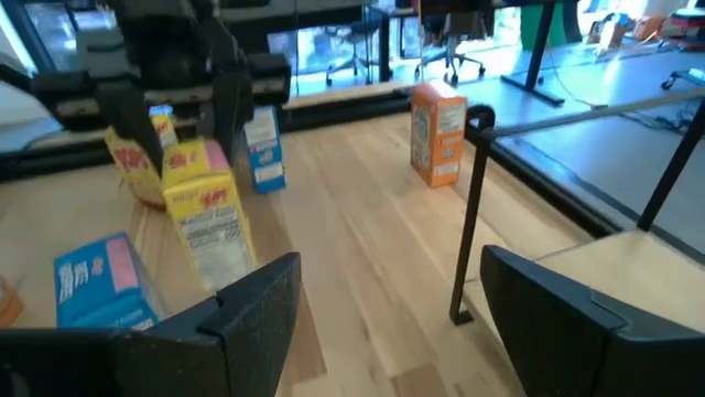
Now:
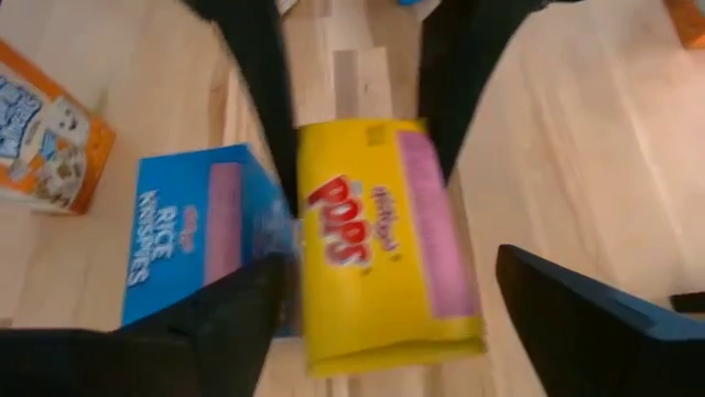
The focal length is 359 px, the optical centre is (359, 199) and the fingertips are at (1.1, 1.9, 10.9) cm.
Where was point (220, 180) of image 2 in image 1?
[113, 245]
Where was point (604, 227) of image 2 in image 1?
[401, 286]
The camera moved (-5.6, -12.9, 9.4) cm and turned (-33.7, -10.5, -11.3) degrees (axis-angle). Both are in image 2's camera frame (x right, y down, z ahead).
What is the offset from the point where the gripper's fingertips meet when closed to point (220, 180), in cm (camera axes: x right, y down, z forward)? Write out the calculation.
Match in image 1: (113, 245)
Lens distortion: small
With the camera's turn undone = (113, 245) rotated by (33.7, 10.5, 11.3) degrees = (192, -19)
Parallax in y = -19 - 180 = -199 px
Pixels from centre = -19 - 199 = -218 px
Depth = (focal length * move down - pixels from centre * move ahead) / parallax = (359 * (-12.9) - (-218) * 9.4) / (-199) = (-4631.1 - (-2049.2)) / (-199) = -2581.9 / (-199) = 13.0 cm
Right of the camera = (x - centre x) * depth / focal length = (220 - 359) * 13.0 / 359 = -5.0 cm
Down from the camera = (y - centre y) * depth / focal length = (180 - 199) * 13.0 / 359 = -0.7 cm
From the fingertips = (right, down, depth) - fingertips = (-5.0, -0.7, 13.0) - (1.1, 1.9, 10.9) = (-6.1, -2.6, 2.1) cm
If I closed now, would that point be between the fingertips? no
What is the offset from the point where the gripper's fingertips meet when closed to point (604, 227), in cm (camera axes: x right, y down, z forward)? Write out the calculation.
Match in image 1: (401, 286)
Lens distortion: small
With the camera's turn undone = (401, 286) rotated by (33.7, 10.5, 11.3) degrees = (476, 82)
Parallax in y = 82 - 227 = -145 px
Pixels from centre = 82 - 199 = -117 px
Depth = (focal length * move down - pixels from centre * move ahead) / parallax = (359 * (-12.9) - (-117) * 9.4) / (-145) = (-4631.1 - (-1099.8)) / (-145) = -3531.3 / (-145) = 24.4 cm
Right of the camera = (x - centre x) * depth / focal length = (604 - 359) * 24.4 / 359 = 16.7 cm
Down from the camera = (y - centre y) * depth / focal length = (227 - 199) * 24.4 / 359 = 1.9 cm
From the fingertips = (right, down, depth) - fingertips = (16.7, 1.9, 24.4) - (1.1, 1.9, 10.9) = (15.6, 0.0, 13.5) cm
If I closed now, would that point be between the fingertips? no
